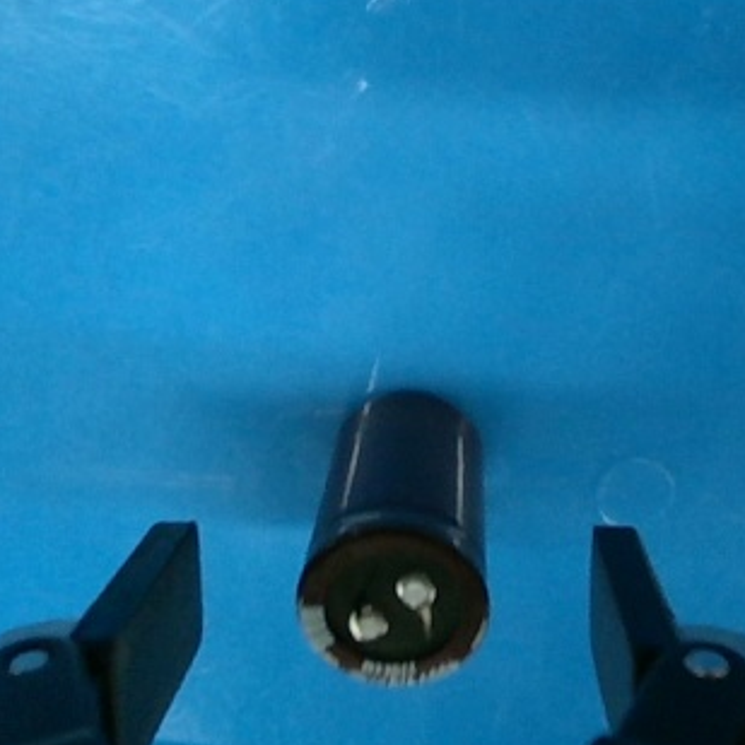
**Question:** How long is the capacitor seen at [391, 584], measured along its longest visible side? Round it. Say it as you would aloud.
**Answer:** five centimetres

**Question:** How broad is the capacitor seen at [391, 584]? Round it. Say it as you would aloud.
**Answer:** three centimetres

